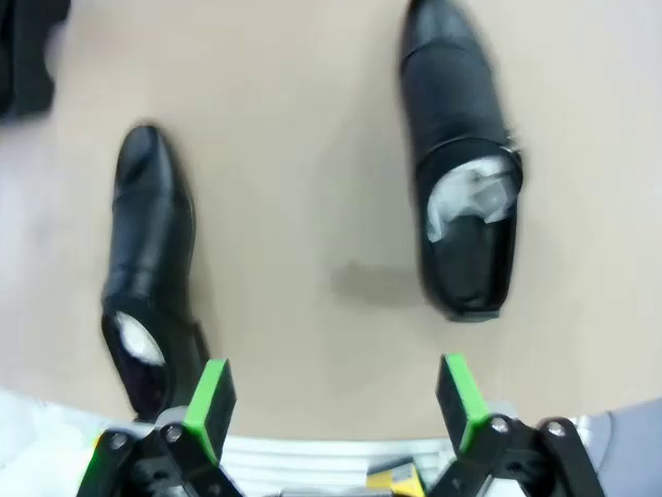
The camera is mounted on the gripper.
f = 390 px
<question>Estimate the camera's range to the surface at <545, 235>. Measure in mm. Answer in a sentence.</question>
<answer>Along the camera's viewing axis, the surface at <545, 235> is 314 millimeters out.</answer>
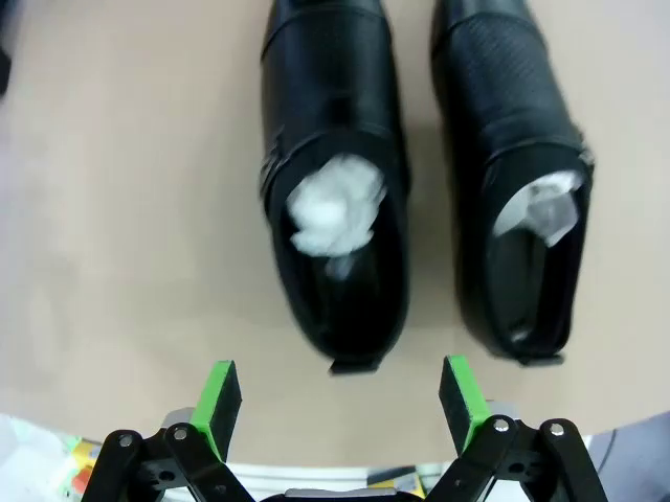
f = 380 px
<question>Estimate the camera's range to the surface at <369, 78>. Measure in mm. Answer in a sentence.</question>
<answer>Along the camera's viewing axis, the surface at <369, 78> is 191 millimeters out.</answer>
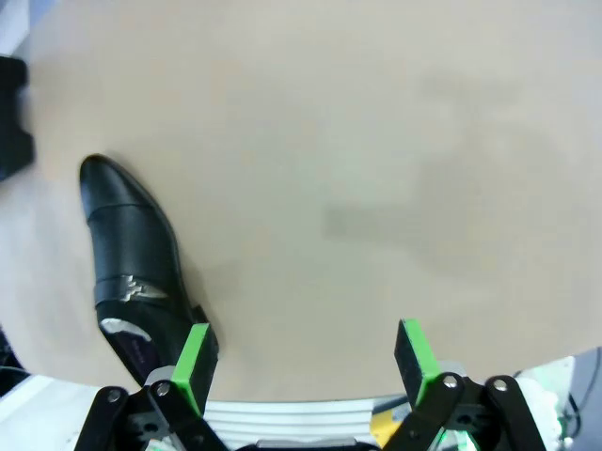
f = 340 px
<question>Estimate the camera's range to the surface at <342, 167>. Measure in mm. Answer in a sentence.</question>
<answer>Along the camera's viewing axis, the surface at <342, 167> is 283 millimeters out.</answer>
